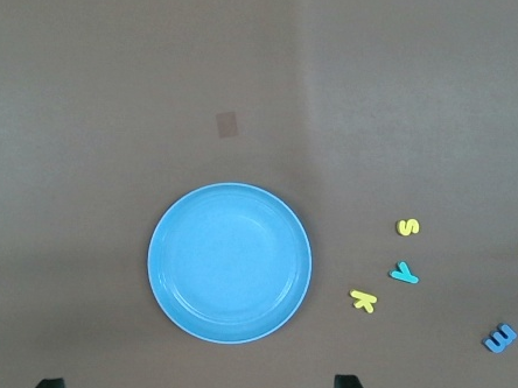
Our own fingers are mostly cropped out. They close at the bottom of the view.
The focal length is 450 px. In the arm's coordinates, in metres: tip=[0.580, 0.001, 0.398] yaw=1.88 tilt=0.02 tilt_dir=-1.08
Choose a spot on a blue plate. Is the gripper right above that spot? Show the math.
Blue plate: at (229, 259)
Spot straight below the gripper: (228, 235)
Gap right in the image ≈ 0.000 m
Gap up in the image ≈ -0.029 m
Image right, in the arm's axes = (cos(yaw), sin(yaw)) = (cos(1.88), sin(1.88)) = (-0.304, 0.953)
Image up, in the arm's axes = (-sin(yaw), cos(yaw)) = (-0.953, -0.304)
Move = gap right × image right + gap up × image up = 0.000 × (-0.304, 0.953) + (-0.029) × (-0.953, -0.304) = (0.028, 0.009) m
Target = tip + move = (0.580, 0.001) + (0.028, 0.009) = (0.608, 0.010) m
Length of the move = √(0.028² + 0.009²) = 0.029 m
Lined up (within 0.02 m)? 0.029 ≥ 0.02, so no
